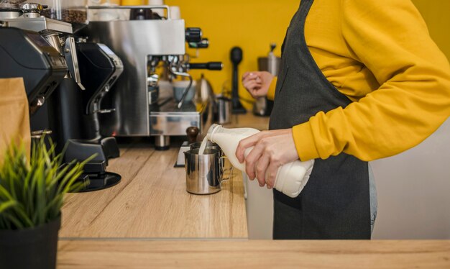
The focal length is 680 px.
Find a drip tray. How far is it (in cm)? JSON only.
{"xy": [98, 181], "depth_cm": 166.3}
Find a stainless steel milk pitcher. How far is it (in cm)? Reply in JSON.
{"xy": [203, 171], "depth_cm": 157.9}
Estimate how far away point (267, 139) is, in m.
1.344
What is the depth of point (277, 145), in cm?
133.7
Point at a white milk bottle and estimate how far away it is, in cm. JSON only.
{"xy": [285, 172], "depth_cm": 134.8}
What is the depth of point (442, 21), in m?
2.654
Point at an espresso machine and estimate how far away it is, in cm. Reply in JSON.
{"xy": [144, 78], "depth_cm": 206.9}
